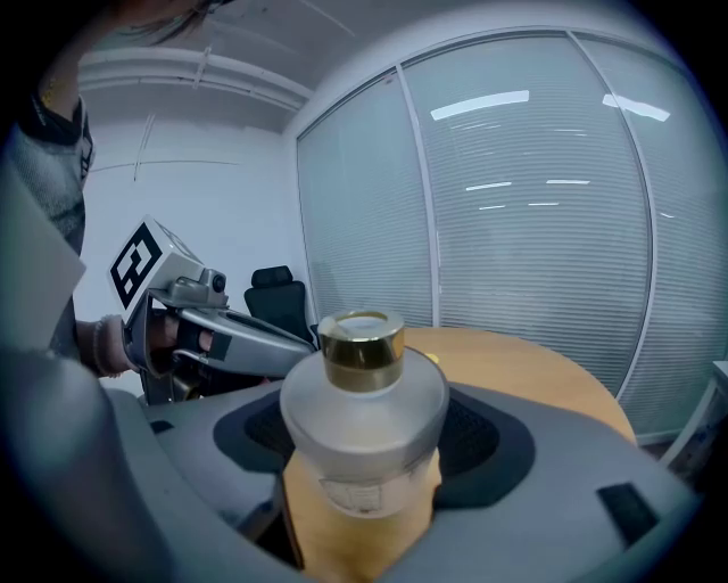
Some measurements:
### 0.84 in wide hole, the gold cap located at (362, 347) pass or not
nope

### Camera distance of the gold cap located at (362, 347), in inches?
2.4 in

